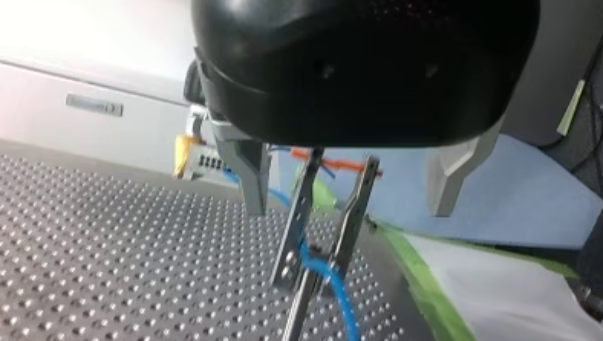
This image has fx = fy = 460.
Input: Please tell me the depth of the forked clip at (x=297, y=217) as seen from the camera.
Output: 19.4 centimeters.
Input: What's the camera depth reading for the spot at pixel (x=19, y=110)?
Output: 102.4 centimeters.
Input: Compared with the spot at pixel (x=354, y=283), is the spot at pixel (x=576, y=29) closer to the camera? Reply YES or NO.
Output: NO.
